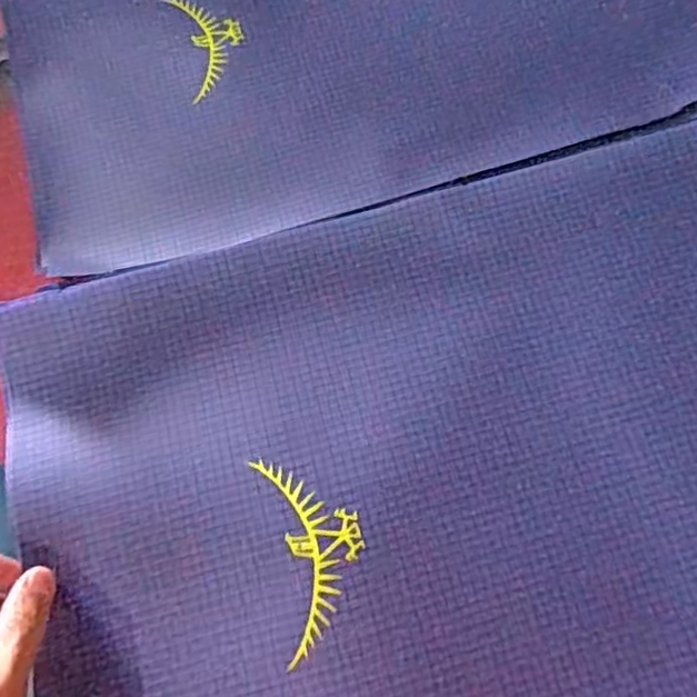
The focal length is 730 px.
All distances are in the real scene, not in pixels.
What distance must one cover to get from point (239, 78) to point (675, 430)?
1.174ft

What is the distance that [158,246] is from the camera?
45.3 cm

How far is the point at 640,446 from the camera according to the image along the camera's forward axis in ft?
1.450

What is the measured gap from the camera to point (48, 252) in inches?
17.55

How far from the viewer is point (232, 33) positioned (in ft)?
1.619

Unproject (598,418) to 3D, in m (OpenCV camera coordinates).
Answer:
(0.150, 0.039, 0.450)

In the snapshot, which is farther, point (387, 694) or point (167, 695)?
point (387, 694)

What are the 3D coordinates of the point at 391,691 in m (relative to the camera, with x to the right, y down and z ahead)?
(0.024, 0.183, 0.429)

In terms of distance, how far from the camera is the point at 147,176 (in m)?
0.470

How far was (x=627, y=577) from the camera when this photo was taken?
437 millimetres

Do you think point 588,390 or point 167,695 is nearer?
point 167,695

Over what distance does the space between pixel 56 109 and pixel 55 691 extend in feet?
1.112

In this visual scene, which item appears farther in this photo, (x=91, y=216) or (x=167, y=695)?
(x=91, y=216)

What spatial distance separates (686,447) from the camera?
17.02 inches

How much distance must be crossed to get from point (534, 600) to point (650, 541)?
0.244 ft

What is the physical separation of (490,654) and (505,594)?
0.105 feet

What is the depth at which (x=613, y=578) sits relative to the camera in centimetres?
43.8

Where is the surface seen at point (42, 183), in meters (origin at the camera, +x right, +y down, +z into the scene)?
(-0.197, -0.108, 0.459)

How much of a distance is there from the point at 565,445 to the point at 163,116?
0.337 meters

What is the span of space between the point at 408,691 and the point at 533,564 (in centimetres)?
9.8

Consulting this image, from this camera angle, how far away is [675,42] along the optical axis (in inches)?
18.90
